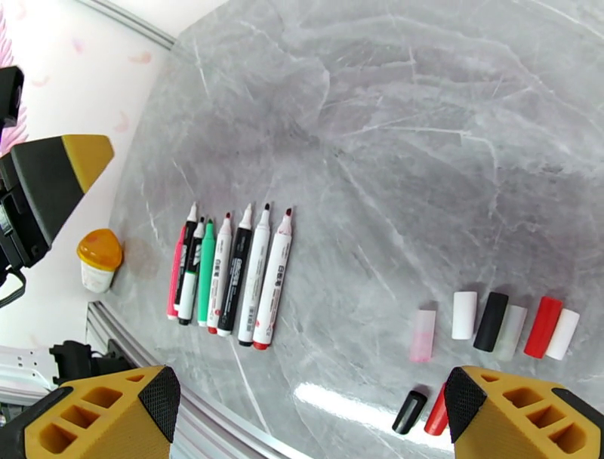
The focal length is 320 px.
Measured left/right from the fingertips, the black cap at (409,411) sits 2.6 in right.
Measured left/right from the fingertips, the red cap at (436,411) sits 3.2 in right.
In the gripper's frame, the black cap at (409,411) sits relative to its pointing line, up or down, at 4.4 in down.
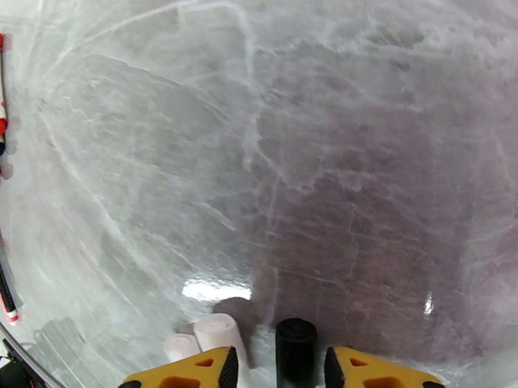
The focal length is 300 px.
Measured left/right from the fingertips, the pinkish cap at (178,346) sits 1.8 in left.
